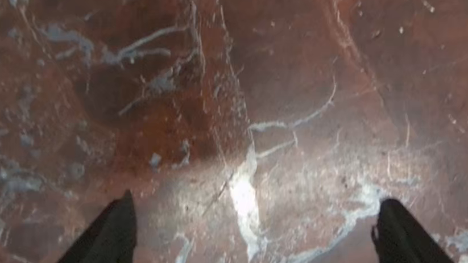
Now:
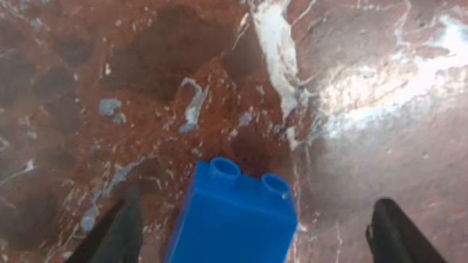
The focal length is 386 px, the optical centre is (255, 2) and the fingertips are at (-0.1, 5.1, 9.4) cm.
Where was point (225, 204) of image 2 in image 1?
out of view
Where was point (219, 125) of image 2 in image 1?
out of view
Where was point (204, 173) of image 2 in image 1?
out of view
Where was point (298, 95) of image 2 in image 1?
[260, 242]
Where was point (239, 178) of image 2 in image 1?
out of view
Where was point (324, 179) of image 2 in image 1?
out of view
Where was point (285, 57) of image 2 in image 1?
[250, 213]
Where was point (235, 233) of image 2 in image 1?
out of view
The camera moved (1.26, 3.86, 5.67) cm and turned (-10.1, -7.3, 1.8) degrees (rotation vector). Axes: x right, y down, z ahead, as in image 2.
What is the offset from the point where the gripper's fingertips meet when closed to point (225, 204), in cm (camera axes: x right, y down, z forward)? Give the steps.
In image 1: out of view, so can't triangulate
Depth ~ 10.7 cm
Right of the camera ~ -0.9 cm
Down from the camera ~ 5.2 cm
Offset = (right, down, depth) - fingertips = (-0.9, 5.2, 10.7) - (-0.1, 5.1, 9.4) = (-0.8, 0.1, 1.3) cm
Would the fingertips close on that exact spot? maybe
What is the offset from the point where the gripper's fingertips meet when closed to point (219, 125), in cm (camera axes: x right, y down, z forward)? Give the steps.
In image 1: out of view, so can't triangulate
Depth ~ 12.1 cm
Right of the camera ~ -1.1 cm
Down from the camera ~ 3.6 cm
Offset = (right, down, depth) - fingertips = (-1.1, 3.6, 12.1) - (-0.1, 5.1, 9.4) = (-1.0, -1.5, 2.7) cm
Would the fingertips close on that exact spot? no
